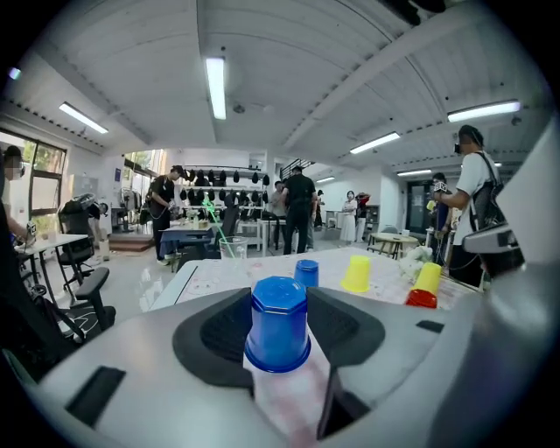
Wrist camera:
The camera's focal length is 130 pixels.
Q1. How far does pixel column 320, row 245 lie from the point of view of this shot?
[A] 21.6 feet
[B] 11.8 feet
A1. B

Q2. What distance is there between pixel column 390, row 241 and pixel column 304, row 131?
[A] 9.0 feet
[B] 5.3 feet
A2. A

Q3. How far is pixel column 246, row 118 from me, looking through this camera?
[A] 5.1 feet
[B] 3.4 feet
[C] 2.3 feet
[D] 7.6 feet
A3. D

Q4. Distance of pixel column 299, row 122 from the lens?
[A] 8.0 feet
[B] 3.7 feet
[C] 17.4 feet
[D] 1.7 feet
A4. A

